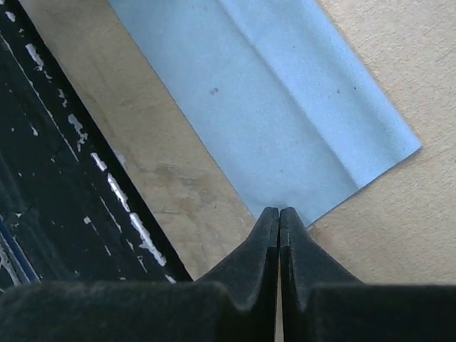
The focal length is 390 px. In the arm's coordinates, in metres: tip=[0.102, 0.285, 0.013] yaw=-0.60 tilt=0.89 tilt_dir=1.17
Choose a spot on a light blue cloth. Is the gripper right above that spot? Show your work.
Light blue cloth: pixel (281, 101)
Spot straight below the gripper: (281, 214)
Gap right in the image ≈ 0.000 m
Gap up in the image ≈ 0.044 m
Image right, in the arm's axes = (cos(yaw), sin(yaw)) = (cos(-0.60), sin(-0.60)) = (0.825, -0.565)
Image up, in the arm's axes = (-sin(yaw), cos(yaw)) = (0.565, 0.825)
Move = gap right × image right + gap up × image up = 0.000 × (0.825, -0.565) + 0.044 × (0.565, 0.825) = (0.025, 0.036) m
Target = tip + move = (0.102, 0.285) + (0.025, 0.036) = (0.127, 0.321) m
Length of the move = √(0.025² + 0.036²) = 0.044 m
Lined up (within 0.02 m)? 0.044 ≥ 0.02, so no
